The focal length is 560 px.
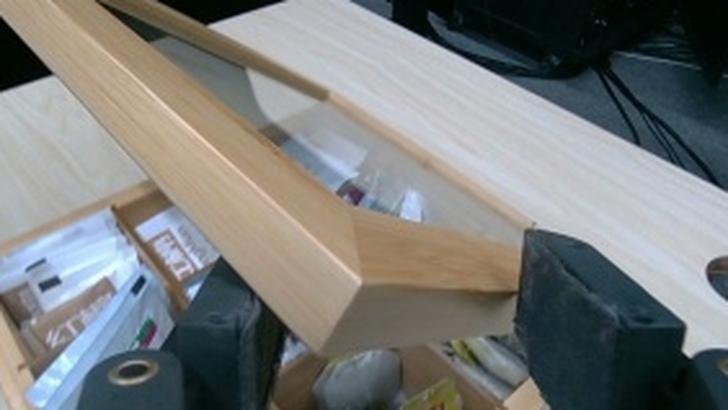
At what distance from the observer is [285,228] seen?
0.247 ft

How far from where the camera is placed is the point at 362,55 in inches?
23.09

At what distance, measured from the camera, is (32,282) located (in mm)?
271

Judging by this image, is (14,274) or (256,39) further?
(256,39)

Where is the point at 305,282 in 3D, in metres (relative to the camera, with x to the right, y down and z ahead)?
(-0.008, 0.010, 0.073)

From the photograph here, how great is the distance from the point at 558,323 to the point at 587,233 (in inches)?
13.49

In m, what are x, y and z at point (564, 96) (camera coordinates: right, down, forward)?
(0.605, -0.327, 1.729)

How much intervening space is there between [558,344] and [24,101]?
0.550m

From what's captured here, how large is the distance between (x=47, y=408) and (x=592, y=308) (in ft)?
0.668

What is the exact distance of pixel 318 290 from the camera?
0.072 metres

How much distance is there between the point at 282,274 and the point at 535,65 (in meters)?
1.881

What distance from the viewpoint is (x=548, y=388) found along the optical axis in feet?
0.288

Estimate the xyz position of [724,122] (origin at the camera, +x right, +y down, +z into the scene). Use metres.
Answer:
(1.047, -0.239, 1.658)

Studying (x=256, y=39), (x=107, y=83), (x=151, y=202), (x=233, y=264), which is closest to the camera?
(x=233, y=264)

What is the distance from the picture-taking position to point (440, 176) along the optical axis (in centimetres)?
31.9

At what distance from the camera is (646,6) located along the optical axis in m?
1.915

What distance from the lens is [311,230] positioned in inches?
2.92

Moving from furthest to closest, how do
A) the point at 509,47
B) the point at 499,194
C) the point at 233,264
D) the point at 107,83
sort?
the point at 509,47
the point at 499,194
the point at 107,83
the point at 233,264

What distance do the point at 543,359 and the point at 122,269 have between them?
248 millimetres

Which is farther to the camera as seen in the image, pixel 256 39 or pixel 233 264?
pixel 256 39

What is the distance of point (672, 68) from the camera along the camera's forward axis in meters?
1.886

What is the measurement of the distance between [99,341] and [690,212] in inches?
16.04
